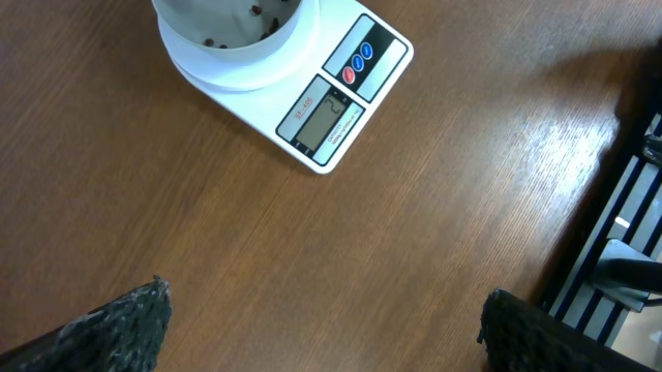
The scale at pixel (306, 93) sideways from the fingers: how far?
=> 0.023m left
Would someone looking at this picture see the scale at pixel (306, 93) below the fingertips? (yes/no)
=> no
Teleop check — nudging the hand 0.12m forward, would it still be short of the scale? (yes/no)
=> yes
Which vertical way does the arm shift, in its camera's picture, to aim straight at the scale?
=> up
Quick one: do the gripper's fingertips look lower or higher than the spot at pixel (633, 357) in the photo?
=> higher
